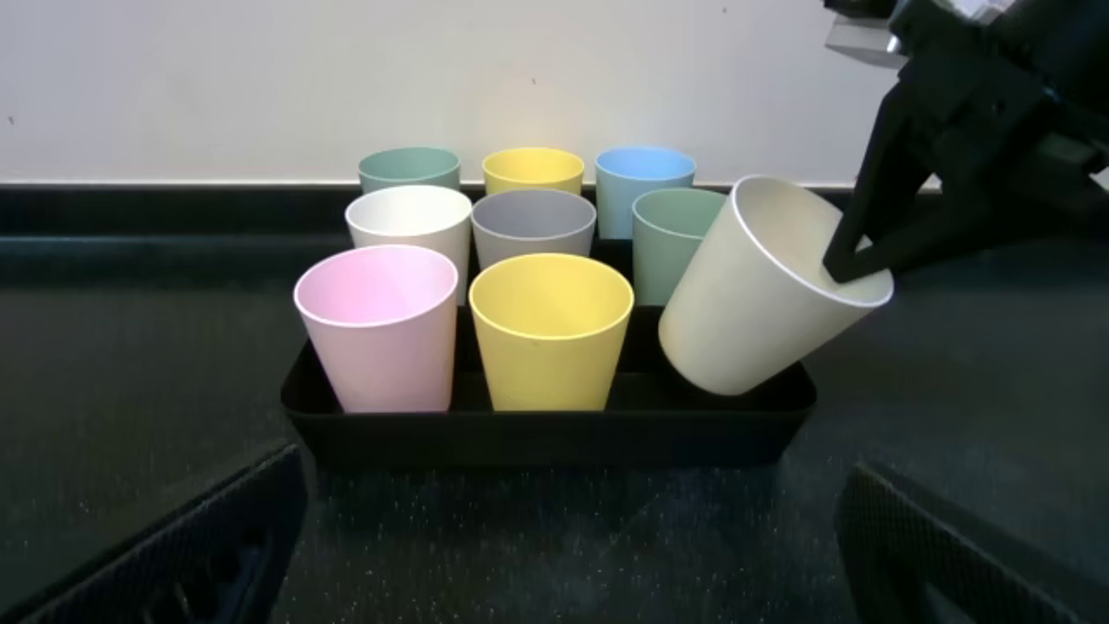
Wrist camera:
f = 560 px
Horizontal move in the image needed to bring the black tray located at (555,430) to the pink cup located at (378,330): left.
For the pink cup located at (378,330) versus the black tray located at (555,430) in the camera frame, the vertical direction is up.
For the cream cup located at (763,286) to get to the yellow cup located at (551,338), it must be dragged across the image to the left.
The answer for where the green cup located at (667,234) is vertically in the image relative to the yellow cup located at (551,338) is up.
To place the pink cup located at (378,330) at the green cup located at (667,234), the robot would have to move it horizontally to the right in the image.
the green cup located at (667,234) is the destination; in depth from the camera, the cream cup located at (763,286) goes farther
